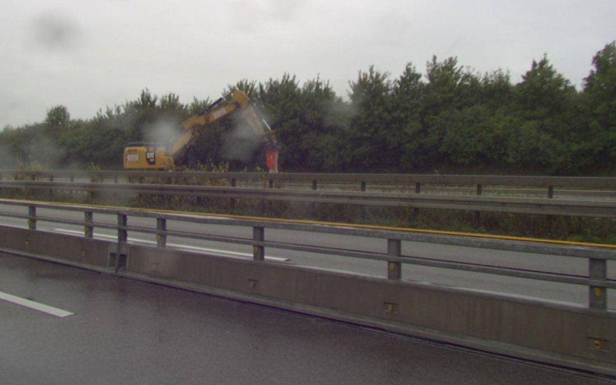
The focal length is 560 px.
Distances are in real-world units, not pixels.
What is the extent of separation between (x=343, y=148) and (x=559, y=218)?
29.8m

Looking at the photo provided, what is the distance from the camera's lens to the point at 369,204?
43.8 ft

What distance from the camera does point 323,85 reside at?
144 feet

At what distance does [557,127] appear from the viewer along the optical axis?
3499 cm

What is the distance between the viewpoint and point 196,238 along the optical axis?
10506 mm

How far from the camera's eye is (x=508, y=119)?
35.3 m

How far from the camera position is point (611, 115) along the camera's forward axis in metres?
32.5

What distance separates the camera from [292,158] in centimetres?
4360

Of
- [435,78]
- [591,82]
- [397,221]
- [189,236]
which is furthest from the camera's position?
[435,78]

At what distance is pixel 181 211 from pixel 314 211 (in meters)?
4.39

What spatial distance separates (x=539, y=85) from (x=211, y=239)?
1151 inches

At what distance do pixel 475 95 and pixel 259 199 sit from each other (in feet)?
87.1

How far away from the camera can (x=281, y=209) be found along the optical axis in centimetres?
1500

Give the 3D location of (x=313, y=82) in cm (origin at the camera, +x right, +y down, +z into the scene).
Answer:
(41, -870, 4544)

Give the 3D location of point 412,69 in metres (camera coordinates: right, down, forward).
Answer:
(7.11, -8.34, 39.69)

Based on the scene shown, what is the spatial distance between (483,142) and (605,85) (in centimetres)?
683

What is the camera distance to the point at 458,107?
3818 centimetres

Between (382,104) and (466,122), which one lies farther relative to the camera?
(382,104)

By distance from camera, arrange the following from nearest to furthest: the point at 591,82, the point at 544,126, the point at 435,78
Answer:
the point at 591,82 < the point at 544,126 < the point at 435,78

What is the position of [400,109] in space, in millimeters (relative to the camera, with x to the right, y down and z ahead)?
(6136, -5510, 38975)

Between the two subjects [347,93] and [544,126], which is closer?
[544,126]

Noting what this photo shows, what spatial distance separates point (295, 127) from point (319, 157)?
330 centimetres

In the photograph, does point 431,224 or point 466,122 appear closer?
point 431,224
